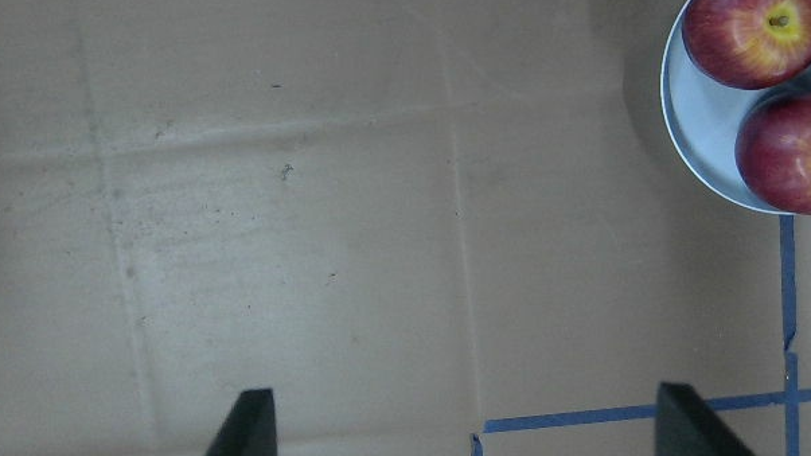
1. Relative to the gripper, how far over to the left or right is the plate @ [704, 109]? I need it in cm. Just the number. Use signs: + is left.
-19
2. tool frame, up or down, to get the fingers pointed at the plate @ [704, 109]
up
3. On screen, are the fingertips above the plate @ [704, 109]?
no
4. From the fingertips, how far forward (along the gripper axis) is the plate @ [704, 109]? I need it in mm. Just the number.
284
